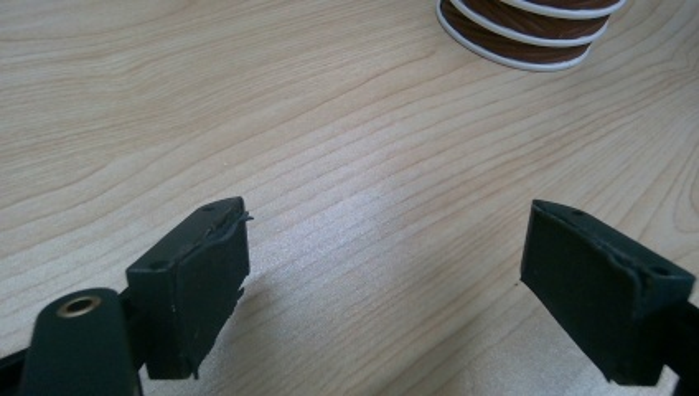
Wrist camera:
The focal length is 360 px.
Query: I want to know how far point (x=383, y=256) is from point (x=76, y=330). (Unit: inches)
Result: About 3.3 in.
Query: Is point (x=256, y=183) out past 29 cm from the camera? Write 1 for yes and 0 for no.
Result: 0
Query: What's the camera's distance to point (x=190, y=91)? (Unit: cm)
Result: I'd say 15.1 cm.
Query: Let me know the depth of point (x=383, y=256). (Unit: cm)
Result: I'd estimate 11.8 cm.
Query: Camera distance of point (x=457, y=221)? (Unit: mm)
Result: Depth: 129 mm.
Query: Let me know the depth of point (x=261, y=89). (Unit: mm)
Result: The camera is 156 mm from point (x=261, y=89).
